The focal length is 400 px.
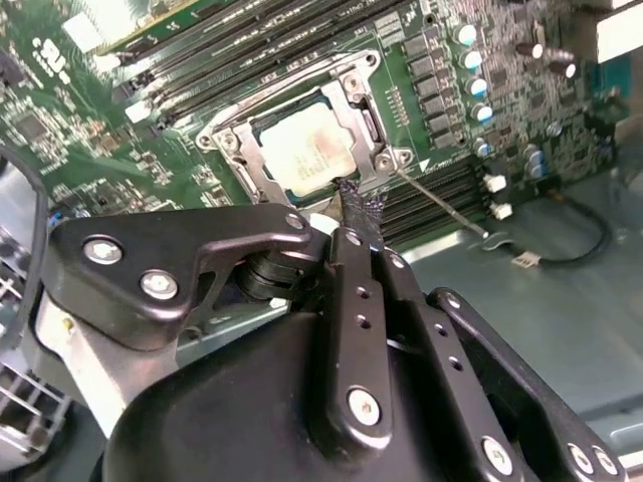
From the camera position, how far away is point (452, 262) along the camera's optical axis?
0.241m

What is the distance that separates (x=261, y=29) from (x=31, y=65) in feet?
0.359

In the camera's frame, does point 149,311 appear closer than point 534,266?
Yes

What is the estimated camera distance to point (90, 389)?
2.69 inches

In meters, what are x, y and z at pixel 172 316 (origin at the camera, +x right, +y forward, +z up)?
(-0.025, 0.068, -0.013)

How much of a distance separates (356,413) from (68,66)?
206 millimetres

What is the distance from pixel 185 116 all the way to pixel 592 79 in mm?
210

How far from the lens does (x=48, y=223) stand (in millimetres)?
205

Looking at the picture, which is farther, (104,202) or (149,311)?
(104,202)

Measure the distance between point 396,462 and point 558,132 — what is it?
0.716 feet

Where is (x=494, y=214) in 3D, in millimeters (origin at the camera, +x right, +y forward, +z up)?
(102, 231, 14)

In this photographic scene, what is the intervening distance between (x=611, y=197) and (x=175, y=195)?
23.4 cm

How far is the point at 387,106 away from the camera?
207 millimetres

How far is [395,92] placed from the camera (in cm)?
20.3

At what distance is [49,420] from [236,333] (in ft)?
0.396

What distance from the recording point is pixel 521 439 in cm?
8.6

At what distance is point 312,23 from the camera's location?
7.13 inches

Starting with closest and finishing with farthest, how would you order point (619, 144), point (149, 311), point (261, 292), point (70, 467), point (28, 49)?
point (149, 311), point (261, 292), point (28, 49), point (619, 144), point (70, 467)

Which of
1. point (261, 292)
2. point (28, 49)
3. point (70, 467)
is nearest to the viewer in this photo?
point (261, 292)

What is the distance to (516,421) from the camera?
9.0 cm

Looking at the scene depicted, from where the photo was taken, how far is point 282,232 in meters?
0.104

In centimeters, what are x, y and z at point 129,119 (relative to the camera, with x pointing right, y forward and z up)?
(-9.7, 20.1, 6.1)

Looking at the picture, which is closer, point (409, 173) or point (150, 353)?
point (150, 353)
